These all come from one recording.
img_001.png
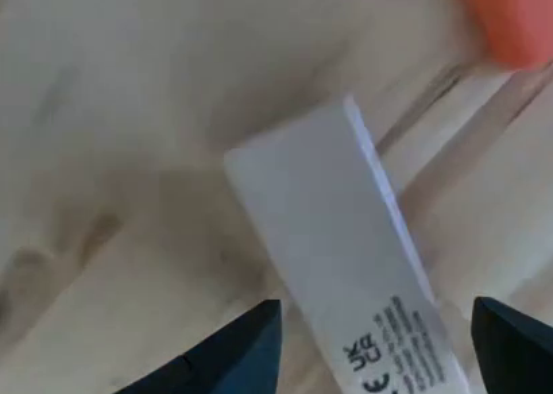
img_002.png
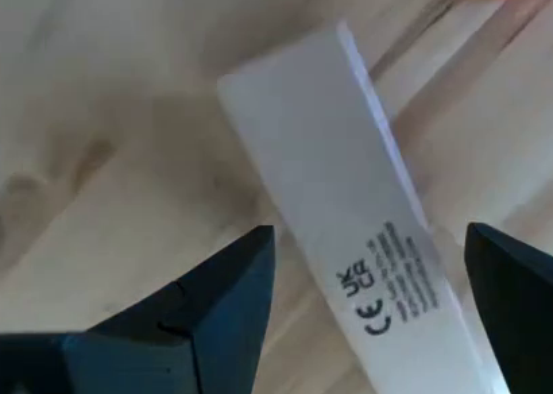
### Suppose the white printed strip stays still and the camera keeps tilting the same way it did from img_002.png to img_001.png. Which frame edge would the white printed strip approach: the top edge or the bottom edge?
the bottom edge

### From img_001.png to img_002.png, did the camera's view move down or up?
down

